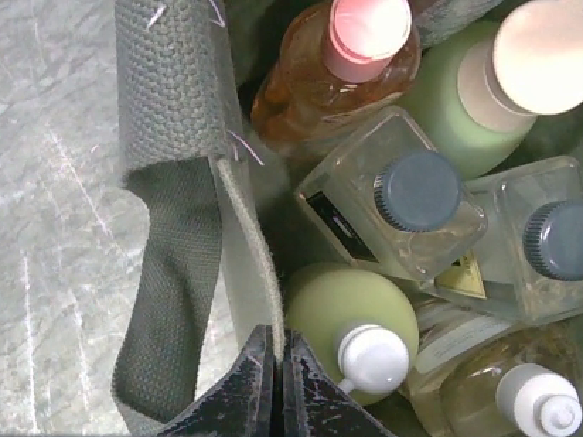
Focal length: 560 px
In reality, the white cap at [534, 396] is 0.036 m wide.
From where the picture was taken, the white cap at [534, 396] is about 0.233 m away.
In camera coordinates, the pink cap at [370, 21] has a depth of 0.203 m.
